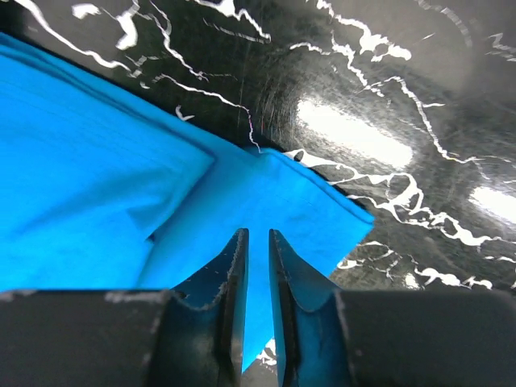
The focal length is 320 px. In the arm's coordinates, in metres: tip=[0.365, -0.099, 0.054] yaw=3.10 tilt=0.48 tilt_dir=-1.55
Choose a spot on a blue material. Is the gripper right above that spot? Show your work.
Blue material: at (102, 171)
Spot straight below the gripper: (260, 202)
Error right in the image ≈ -0.090 m
Error up in the image ≈ 0.021 m
Image right, in the arm's axes = (cos(yaw), sin(yaw)) = (cos(3.10), sin(3.10)) = (-0.999, 0.042)
Image up, in the arm's axes = (-sin(yaw), cos(yaw)) = (-0.042, -0.999)
Move = error right × image right + error up × image up = -0.090 × (-0.999, 0.042) + 0.021 × (-0.042, -0.999) = (0.089, -0.025) m
Goal = tip + move = (0.365, -0.099) + (0.089, -0.025) = (0.454, -0.124) m
Distance to move = √(0.089² + (-0.025)²) = 0.092 m
Lined up (within 0.02 m)? 0.092 ≥ 0.02, so no
